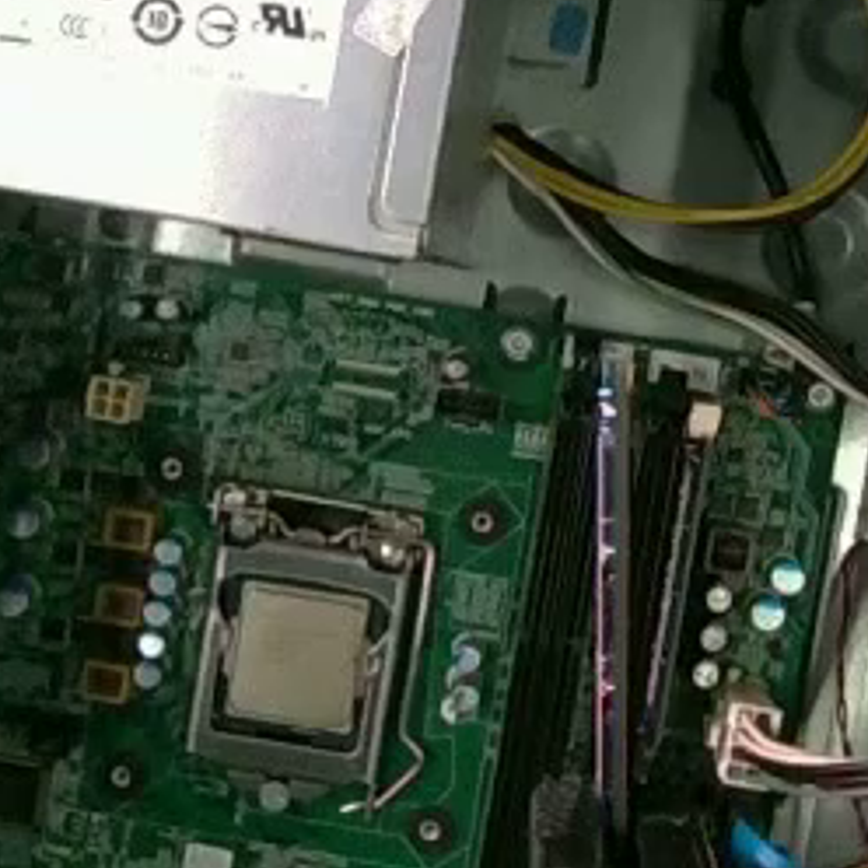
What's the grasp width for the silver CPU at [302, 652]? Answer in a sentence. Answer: The silver CPU at [302, 652] measures 4.5 cm across.
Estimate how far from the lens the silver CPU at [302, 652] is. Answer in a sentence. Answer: The distance between the lens and the silver CPU at [302, 652] is 32.4 cm.
